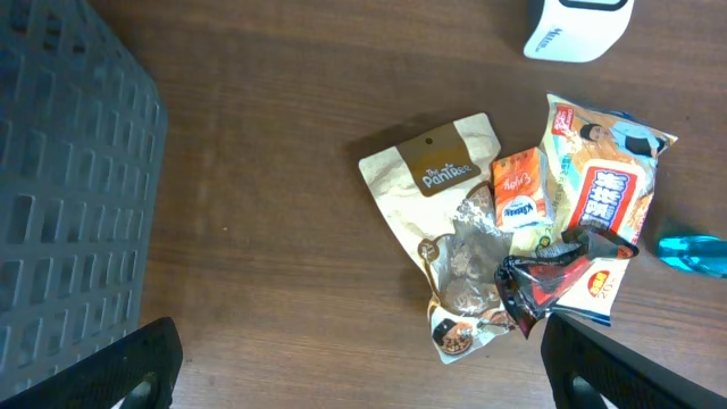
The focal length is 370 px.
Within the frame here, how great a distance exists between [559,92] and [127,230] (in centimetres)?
47.4

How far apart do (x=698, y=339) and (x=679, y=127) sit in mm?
238

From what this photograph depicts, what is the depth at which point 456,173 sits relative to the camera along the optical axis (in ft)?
1.224

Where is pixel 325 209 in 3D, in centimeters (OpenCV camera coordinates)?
(-4.2, 0.5, 39.8)

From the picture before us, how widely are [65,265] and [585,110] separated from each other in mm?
454

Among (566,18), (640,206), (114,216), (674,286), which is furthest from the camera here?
(674,286)

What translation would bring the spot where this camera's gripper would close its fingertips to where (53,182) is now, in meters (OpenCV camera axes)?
(-0.195, -0.048, 0.136)

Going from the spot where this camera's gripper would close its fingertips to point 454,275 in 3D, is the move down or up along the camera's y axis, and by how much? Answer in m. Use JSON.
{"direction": "down", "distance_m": 0.036}

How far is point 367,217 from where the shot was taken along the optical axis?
0.399m

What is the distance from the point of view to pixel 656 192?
0.414 meters

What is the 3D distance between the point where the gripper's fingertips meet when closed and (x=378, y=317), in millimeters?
307

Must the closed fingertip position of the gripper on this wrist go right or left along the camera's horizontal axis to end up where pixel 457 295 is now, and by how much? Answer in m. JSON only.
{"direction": "right", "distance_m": 0.092}

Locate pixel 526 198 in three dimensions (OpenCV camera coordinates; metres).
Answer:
(0.154, -0.007, 0.350)

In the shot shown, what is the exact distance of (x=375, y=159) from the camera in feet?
1.238

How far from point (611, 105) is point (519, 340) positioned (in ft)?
0.946

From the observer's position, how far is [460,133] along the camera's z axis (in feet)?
1.277

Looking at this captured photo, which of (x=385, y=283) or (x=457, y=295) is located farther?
(x=385, y=283)

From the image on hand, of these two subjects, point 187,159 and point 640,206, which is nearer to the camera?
point 640,206

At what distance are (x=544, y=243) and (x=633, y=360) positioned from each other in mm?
332

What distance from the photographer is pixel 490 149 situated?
39.2 centimetres

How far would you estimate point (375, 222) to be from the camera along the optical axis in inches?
15.70

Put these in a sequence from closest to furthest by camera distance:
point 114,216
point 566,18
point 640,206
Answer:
point 114,216 → point 640,206 → point 566,18

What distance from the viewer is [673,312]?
40.2 cm

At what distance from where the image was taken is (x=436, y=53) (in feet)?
1.379

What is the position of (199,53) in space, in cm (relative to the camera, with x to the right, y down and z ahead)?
(-18.4, -16.9, 40.9)

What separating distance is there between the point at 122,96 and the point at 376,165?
23.0 centimetres

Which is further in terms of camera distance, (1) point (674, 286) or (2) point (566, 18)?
(1) point (674, 286)
